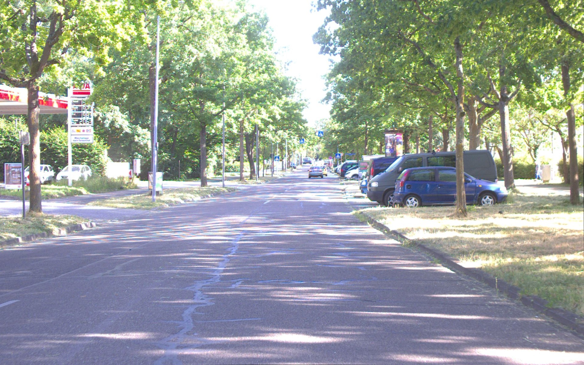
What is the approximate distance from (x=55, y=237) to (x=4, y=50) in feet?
21.8

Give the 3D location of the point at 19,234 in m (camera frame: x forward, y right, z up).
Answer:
(24.29, -6.31, -1.29)

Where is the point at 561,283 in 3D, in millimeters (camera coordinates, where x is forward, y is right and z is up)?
(12646, 3292, -1259)

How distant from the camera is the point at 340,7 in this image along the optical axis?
1036 inches

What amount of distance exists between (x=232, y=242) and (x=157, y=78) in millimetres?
32722

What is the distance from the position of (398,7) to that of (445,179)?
9.96 metres

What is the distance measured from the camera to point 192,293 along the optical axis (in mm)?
12351

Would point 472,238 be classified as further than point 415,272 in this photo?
Yes

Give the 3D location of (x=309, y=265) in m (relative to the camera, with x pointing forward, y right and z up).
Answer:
(16.13, 0.30, -1.33)

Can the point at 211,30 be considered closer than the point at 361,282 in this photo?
No

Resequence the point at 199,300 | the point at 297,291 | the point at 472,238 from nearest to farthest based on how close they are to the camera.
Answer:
the point at 199,300 → the point at 297,291 → the point at 472,238

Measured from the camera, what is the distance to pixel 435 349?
28.7 ft

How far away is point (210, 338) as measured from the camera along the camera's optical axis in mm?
9096

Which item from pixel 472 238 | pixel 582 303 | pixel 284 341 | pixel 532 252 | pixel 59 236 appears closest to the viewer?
pixel 284 341

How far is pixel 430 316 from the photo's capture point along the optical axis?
1068 centimetres

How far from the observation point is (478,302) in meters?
11.8

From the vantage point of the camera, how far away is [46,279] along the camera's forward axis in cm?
1514

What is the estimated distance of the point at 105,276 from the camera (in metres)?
14.9

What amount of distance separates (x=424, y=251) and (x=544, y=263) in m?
3.71

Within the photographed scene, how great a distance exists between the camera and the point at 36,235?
24839mm

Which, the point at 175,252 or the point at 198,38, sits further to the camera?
the point at 198,38

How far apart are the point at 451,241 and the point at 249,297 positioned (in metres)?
8.20

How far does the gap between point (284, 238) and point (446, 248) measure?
15.0 feet
